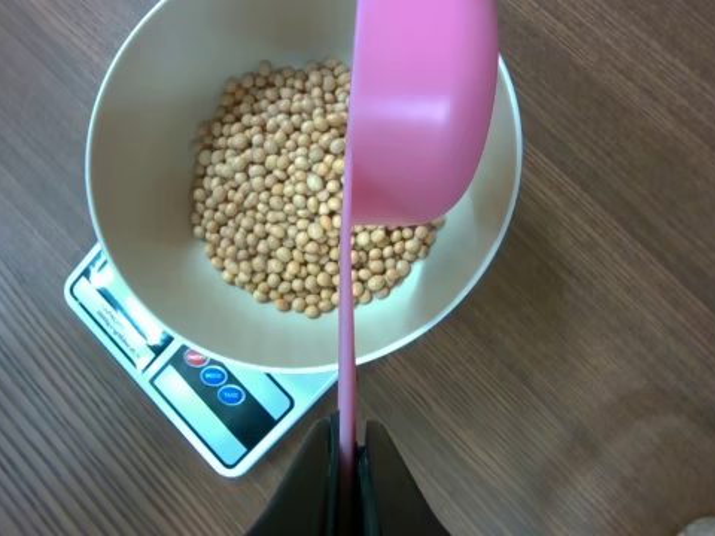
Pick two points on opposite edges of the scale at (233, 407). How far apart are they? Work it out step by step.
Actual size ≈ 14.1 cm
Edge pixels: (75, 314), (288, 428)
Apparent size = √((288 - 75)² + (428 - 314)²) = 242 px
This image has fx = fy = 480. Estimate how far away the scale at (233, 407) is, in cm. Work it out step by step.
Distance from the camera = focal length · actual size / apparent size = 480 · 14.1 / 242 = 28.0 cm
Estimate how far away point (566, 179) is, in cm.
27.3
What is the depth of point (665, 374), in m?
0.258
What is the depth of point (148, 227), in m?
0.214
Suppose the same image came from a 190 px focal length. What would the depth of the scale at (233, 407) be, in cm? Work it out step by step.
Distance from the camera = focal length · actual size / apparent size = 190 · 14.1 / 242 = 11.1 cm
